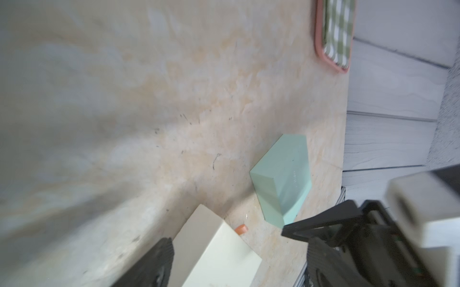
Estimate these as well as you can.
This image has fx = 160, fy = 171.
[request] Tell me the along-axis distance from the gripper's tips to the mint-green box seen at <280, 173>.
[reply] ~0.094 m
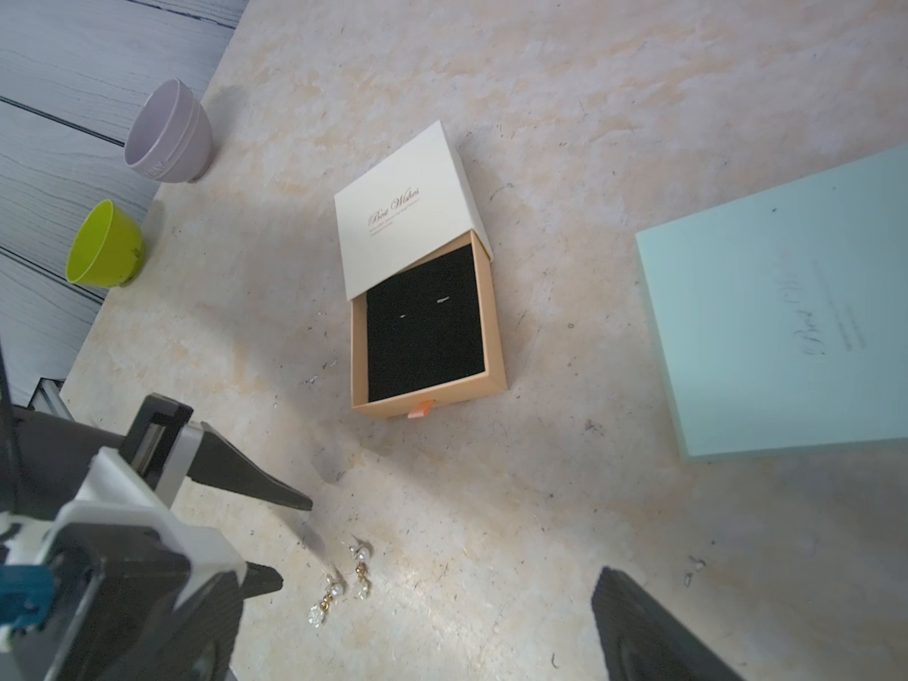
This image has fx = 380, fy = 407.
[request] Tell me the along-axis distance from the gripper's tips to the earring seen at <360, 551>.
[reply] ~0.099 m
